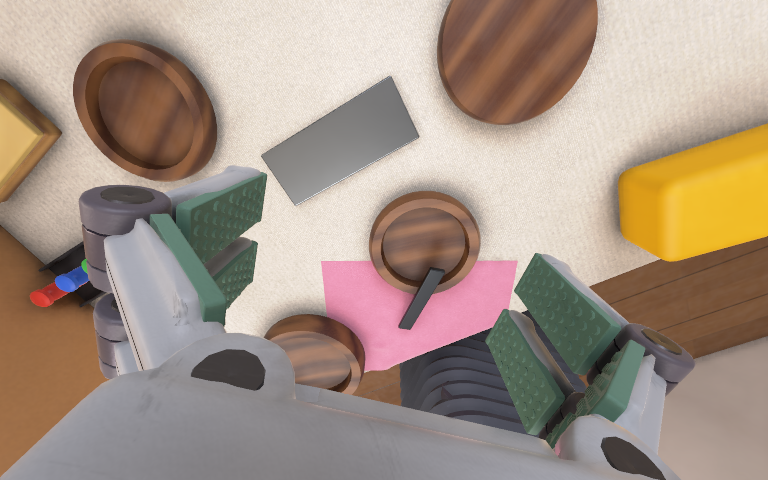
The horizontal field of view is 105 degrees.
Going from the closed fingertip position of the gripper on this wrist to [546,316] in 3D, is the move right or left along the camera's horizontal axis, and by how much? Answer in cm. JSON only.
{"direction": "right", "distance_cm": 5.7}

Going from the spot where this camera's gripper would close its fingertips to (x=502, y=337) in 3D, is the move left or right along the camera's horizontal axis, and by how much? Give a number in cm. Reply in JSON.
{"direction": "right", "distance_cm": 5.0}

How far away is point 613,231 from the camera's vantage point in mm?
479

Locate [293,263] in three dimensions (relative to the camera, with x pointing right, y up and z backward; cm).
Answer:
(-15.8, -4.1, -51.7)

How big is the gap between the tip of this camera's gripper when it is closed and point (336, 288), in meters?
0.423

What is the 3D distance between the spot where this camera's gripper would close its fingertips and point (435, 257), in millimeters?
373

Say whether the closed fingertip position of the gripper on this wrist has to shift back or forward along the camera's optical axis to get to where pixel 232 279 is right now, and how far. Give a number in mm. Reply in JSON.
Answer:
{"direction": "back", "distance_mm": 21}

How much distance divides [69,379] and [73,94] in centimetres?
44.9

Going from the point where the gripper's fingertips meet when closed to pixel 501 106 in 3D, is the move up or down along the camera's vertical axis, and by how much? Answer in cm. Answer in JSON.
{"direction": "up", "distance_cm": 18.6}

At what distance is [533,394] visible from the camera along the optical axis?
104 mm

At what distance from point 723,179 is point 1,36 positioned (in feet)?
3.022

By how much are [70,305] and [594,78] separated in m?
0.920

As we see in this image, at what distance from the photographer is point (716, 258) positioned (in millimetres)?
1317

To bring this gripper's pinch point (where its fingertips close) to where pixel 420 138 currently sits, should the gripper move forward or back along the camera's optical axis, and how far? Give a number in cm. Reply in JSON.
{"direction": "forward", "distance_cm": 29.9}

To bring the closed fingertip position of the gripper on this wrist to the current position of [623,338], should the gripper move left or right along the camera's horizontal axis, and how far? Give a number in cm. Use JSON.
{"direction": "right", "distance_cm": 6.5}

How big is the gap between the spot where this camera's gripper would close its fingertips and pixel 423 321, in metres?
0.461

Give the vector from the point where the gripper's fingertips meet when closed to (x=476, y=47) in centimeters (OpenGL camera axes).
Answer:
(11.0, 24.6, -23.0)

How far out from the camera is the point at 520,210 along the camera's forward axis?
468 mm

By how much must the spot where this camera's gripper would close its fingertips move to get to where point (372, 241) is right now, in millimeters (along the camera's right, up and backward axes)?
(-20, 9, -335)

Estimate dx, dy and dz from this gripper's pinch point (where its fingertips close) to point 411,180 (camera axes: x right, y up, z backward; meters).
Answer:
(0.040, 0.103, -0.324)
